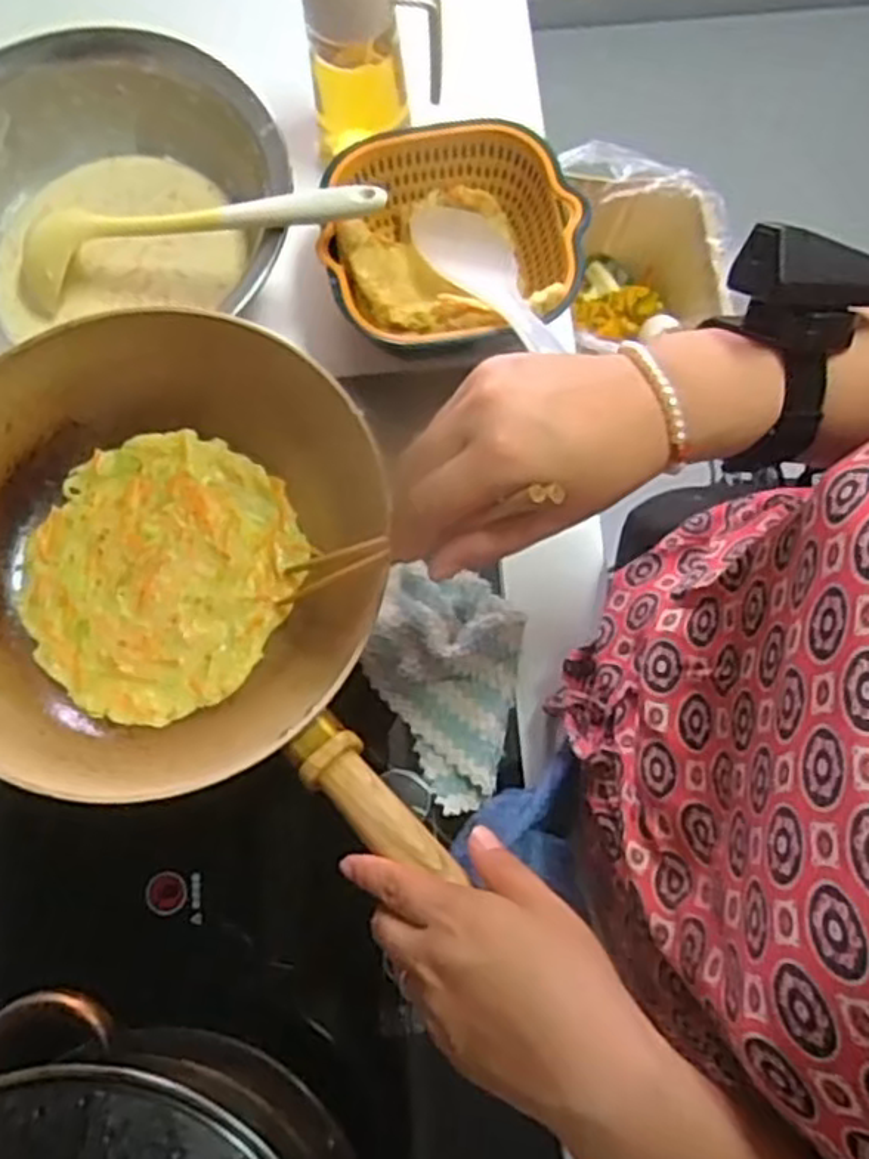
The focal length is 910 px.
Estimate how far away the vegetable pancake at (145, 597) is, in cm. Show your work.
Edges: (238, 452), (78, 709)
Physical size ~ 19.0 cm
Size in pixels = sqrt((238 - 78)**2 + (709 - 452)**2) = 303 px
Distance from the camera = focal length * physical size / size in pixels = 910 * 19.0 / 303 = 57.1 cm
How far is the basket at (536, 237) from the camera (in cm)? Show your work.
Edges: (317, 237), (583, 237)
Physical size ~ 19.6 cm
Size in pixels = 583 - 317 = 266 px
Distance from the camera = focal length * physical size / size in pixels = 910 * 19.6 / 266 = 67.1 cm
